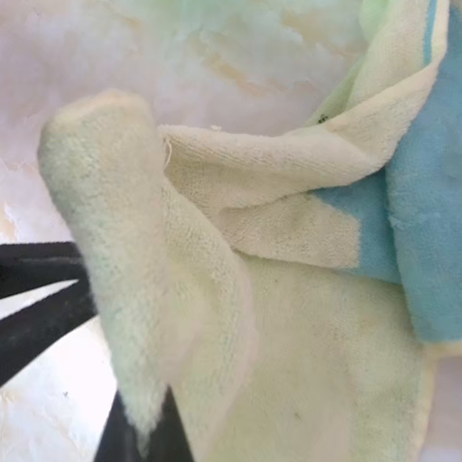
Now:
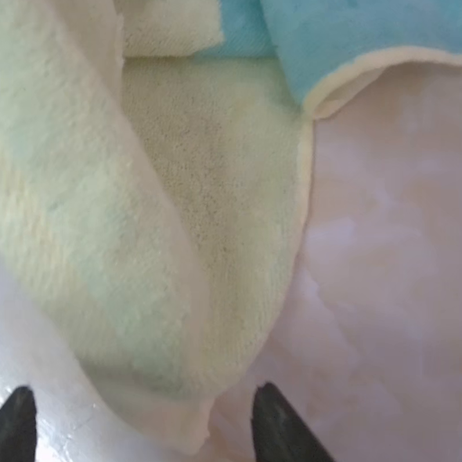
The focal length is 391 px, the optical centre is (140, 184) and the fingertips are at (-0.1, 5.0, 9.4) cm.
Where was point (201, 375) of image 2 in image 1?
out of view
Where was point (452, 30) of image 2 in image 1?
out of view
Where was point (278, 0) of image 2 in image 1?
[411, 257]
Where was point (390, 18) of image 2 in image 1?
out of view
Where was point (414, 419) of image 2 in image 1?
out of view
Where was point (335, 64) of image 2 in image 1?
[455, 336]
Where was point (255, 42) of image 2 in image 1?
[387, 272]
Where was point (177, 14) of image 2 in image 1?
[320, 234]
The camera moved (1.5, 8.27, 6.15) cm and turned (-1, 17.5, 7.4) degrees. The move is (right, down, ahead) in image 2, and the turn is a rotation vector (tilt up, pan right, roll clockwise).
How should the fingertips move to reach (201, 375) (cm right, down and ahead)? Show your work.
Match in image 1: out of view, so can't triangulate
Depth ~ 10.7 cm
Right of the camera ~ 1.7 cm
Down from the camera ~ 4.9 cm
Offset = (right, down, depth) - fingertips = (1.7, 4.9, 10.7) - (-0.1, 5.0, 9.4) = (1.8, -0.1, 1.3) cm
Between the fingers? maybe
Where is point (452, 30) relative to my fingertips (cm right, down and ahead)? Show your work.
Match in image 1: out of view, so can't triangulate
Depth ~ 16.3 cm
Right of the camera ~ 13.0 cm
Down from the camera ~ -6.0 cm
Offset = (right, down, depth) - fingertips = (13.0, -6.0, 16.3) - (-0.1, 5.0, 9.4) = (13.1, -11.0, 6.9) cm
Between the fingers? no
